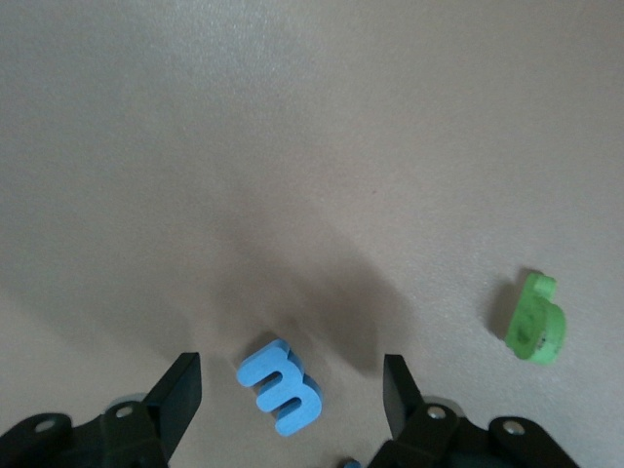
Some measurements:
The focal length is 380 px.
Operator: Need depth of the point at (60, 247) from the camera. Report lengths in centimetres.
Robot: 15.6
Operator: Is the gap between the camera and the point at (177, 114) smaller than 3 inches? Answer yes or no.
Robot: no
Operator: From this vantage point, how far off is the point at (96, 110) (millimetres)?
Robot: 148
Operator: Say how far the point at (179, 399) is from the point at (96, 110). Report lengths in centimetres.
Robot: 11.5
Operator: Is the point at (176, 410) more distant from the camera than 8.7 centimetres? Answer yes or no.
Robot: yes
